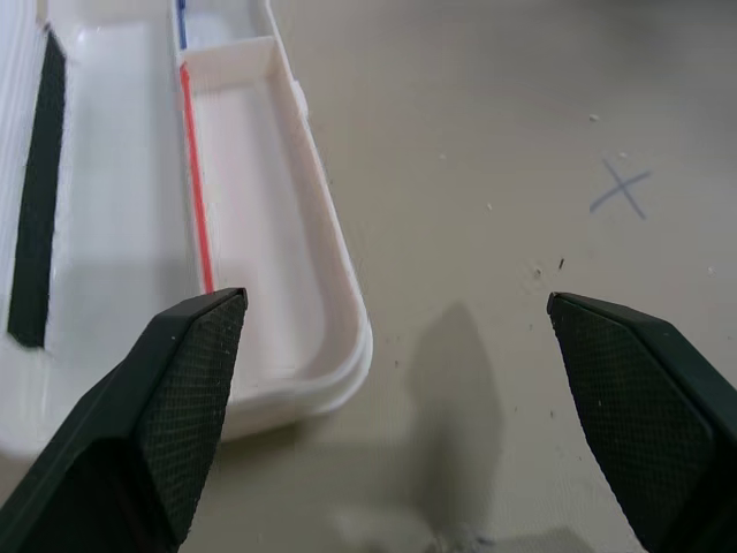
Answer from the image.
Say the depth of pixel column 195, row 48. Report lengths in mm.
173 millimeters
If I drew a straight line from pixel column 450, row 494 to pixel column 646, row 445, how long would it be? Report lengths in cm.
4.9 centimeters
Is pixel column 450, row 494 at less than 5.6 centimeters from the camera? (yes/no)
No
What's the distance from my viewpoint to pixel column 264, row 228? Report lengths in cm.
14.6 centimeters
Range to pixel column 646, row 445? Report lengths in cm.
6.9 centimeters
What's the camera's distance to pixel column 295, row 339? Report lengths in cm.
12.6 centimeters
